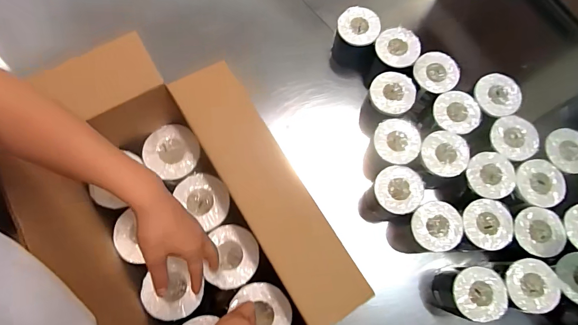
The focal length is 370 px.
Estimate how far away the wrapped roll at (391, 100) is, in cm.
80.9
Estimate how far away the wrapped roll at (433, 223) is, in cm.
75.6
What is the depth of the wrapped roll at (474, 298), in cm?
69.6
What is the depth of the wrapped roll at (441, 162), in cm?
77.1
